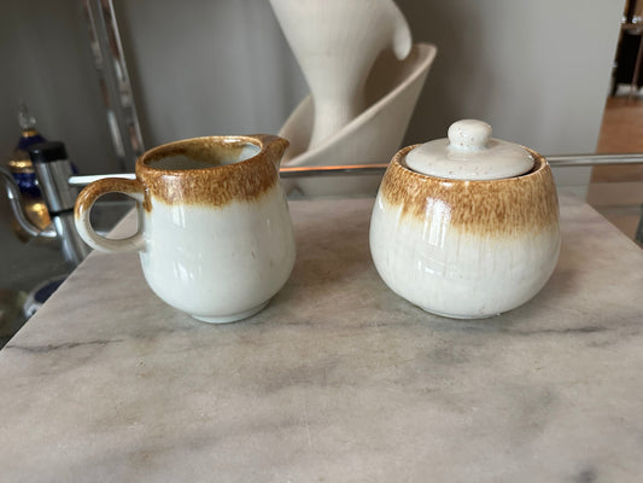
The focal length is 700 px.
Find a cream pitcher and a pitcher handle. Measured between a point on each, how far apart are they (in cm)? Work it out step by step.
Cream pitcher: at (205, 223), depth: about 36.7 cm
Pitcher handle: at (87, 208), depth: about 36.7 cm
Gap across the image: about 6.3 cm
Depth gap = 36.7 - 36.7 = 0.0 cm
Distance = sqrt(gap across the image^2 + depth gap^2) = sqrt(6.3^2 + 0.0^2) = 6.3 cm
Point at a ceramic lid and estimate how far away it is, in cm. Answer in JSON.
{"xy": [469, 155], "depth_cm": 37.4}
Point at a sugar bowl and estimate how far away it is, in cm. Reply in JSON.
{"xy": [467, 223], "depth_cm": 36.0}
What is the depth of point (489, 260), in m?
0.36
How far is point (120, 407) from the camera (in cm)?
35.8
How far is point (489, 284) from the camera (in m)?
0.37
